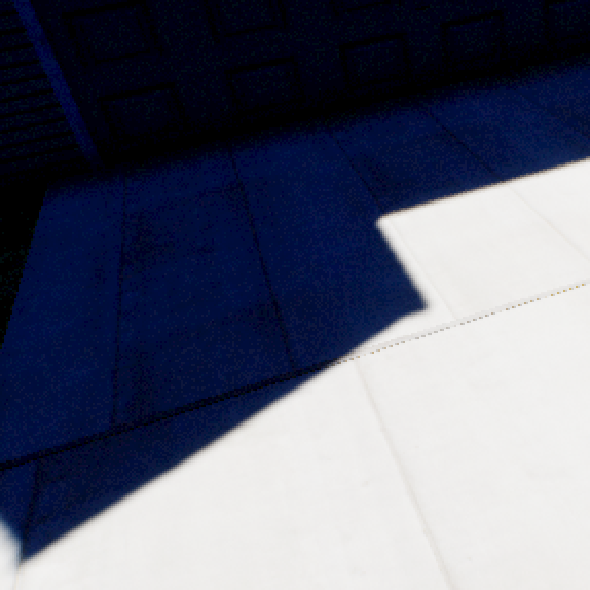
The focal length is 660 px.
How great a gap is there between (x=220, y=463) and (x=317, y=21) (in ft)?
19.9

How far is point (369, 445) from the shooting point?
399 centimetres

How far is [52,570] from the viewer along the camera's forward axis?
385cm

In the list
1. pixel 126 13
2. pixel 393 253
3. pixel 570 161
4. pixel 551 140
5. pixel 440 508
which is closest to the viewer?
pixel 440 508

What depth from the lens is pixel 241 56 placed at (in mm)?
8430

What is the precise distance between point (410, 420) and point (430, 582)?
114 centimetres

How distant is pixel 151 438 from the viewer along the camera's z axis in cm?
458

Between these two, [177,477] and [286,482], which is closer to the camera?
[286,482]

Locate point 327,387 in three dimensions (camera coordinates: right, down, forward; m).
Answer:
(0.26, 0.64, 4.55)

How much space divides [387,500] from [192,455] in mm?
1366

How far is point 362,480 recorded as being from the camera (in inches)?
148

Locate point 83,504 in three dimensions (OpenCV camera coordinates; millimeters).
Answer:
(-1204, 1254, 4228)

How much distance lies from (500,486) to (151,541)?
195 centimetres

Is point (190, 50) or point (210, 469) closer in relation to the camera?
point (210, 469)

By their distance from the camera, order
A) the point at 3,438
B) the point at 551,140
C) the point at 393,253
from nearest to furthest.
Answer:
the point at 3,438
the point at 393,253
the point at 551,140

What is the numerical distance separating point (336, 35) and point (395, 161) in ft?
7.14

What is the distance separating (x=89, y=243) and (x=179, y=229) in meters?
0.91

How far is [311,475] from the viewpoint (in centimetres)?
391

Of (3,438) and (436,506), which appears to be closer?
(436,506)

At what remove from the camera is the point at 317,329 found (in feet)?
16.8

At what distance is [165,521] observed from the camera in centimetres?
393

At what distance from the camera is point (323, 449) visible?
13.3ft

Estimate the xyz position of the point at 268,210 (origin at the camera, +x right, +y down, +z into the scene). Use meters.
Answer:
(-0.21, -0.86, 6.97)
